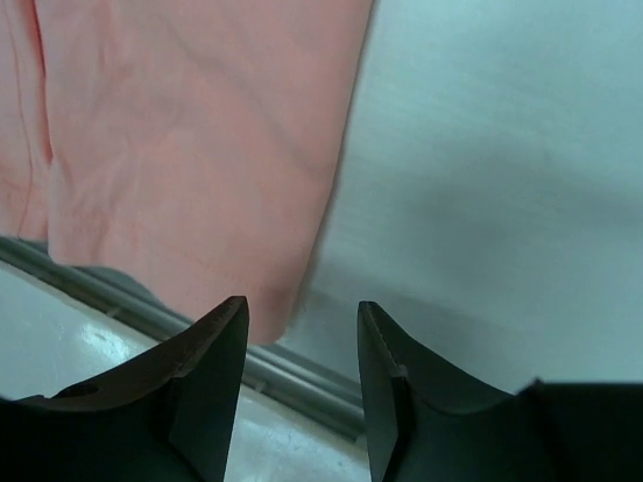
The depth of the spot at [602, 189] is 13.3 centimetres.
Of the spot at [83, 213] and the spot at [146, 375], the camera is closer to the spot at [146, 375].
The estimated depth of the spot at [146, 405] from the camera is 6.7 centimetres.
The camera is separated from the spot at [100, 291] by 24.4 centimetres.
